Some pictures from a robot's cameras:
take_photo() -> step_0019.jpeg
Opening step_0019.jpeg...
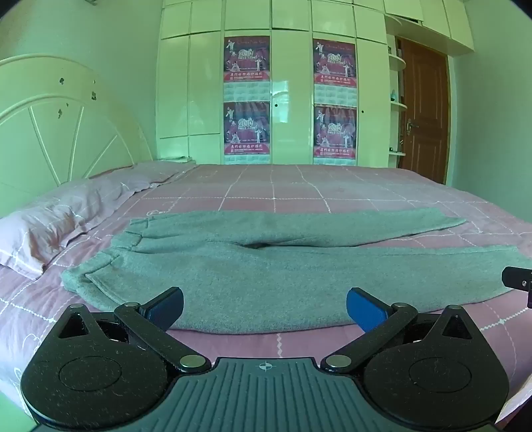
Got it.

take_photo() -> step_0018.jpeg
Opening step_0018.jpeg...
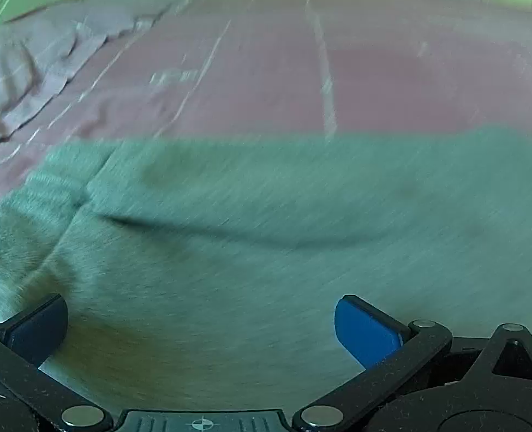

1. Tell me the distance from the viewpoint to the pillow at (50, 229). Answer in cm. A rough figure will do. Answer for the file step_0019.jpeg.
43 cm
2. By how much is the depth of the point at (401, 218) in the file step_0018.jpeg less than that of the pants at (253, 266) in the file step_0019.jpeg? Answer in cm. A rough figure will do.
16 cm
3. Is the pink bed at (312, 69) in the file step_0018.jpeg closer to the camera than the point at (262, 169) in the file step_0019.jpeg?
Yes
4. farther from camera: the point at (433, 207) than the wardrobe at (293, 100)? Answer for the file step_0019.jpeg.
No
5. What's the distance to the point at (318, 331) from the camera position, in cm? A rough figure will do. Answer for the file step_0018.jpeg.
16 cm
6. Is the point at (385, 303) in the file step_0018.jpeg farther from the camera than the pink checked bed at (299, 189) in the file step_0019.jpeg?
No
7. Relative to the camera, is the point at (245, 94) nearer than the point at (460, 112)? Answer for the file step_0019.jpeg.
Yes
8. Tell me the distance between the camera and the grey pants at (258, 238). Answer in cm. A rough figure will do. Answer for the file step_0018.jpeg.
20 cm
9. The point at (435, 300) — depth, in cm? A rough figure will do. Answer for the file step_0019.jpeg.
26 cm
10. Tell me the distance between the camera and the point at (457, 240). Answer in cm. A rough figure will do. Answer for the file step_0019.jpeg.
44 cm
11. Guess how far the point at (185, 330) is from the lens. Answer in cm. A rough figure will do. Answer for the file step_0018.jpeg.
16 cm
